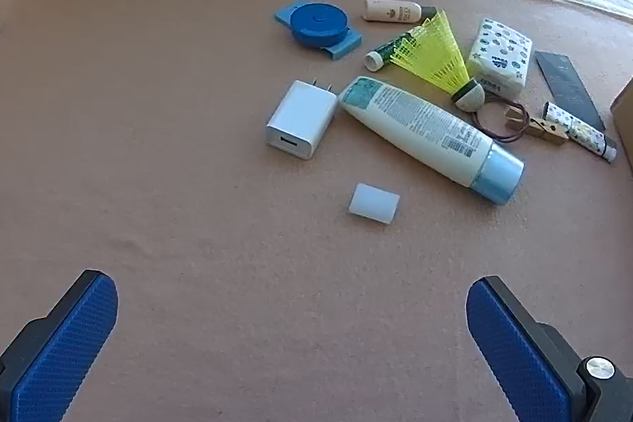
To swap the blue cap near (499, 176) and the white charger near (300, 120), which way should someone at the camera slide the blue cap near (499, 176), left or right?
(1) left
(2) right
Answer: (1) left
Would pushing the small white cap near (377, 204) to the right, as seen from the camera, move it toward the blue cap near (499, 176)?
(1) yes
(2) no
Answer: (1) yes
